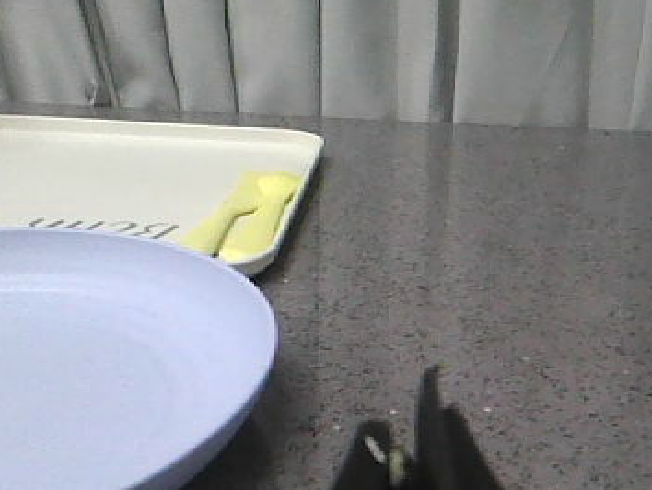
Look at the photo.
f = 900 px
Query: the camera and point <131, 293> more than 20 centimeters apart?
Result: Yep.
Query: Figure out whether point <183, 83> or point <83, 135> is nearer the camera.
Result: Point <83, 135>.
Query: Is point <614, 371> nearer the camera than point <96, 159>, or is it the reverse?
Result: Point <614, 371>.
Query: Is the separation between point <575, 286> and the camera under 22 centimeters?
Result: Nope.
Query: What distance separates point <175, 17> from the camera?
Result: 76.2 centimeters.
Query: Any idea how far point <183, 83> is from point <575, 286>?
Result: 45.5 centimeters.
